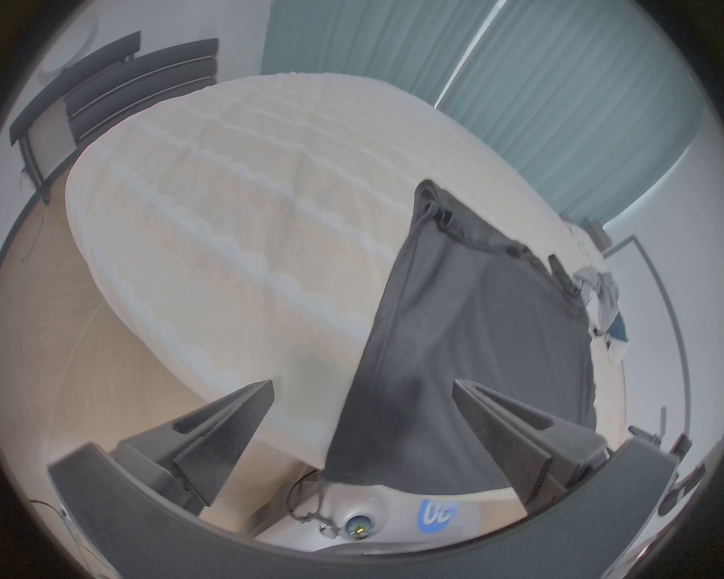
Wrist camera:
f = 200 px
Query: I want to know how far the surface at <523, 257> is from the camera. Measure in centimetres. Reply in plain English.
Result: Depth: 27.7 centimeters.
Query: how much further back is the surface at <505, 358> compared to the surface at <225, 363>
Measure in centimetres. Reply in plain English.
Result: Close to 7.0 centimeters.
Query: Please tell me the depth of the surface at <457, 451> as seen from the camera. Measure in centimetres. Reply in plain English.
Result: 12.0 centimeters or so.
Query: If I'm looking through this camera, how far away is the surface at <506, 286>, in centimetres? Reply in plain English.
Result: Maybe 22.1 centimeters.
